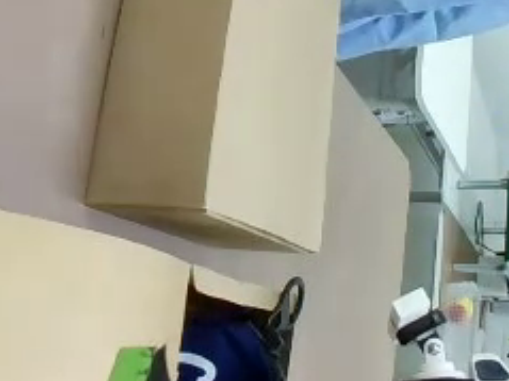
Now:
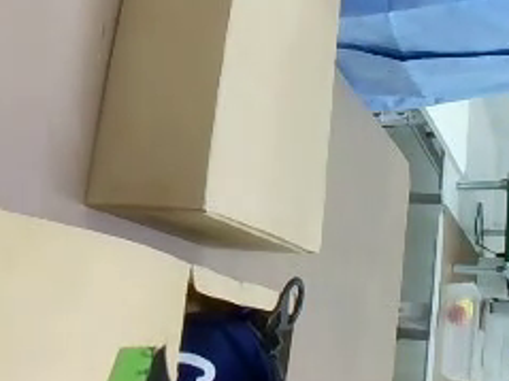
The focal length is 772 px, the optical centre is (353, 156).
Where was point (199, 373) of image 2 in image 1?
[199, 373]
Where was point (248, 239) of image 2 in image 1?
[249, 239]
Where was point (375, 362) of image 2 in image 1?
[375, 362]
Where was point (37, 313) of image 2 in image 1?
[37, 314]
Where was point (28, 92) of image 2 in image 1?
[28, 92]
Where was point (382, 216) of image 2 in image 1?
[382, 215]
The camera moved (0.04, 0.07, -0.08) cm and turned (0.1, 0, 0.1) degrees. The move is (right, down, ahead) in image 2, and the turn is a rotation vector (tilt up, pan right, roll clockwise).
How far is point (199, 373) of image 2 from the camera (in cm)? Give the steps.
In image 1: (199, 373)
Lens distortion: too large to triangulate
Depth ~ 51.5 cm
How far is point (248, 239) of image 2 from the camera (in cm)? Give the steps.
In image 1: (249, 239)
Lens distortion: small
Without the rotation = (249, 239) rotated by (-0.1, 0, -0.1) degrees = (249, 241)
Parallax in y = 241 - 239 = 2 px, too small to triangulate
Depth ~ 54.4 cm
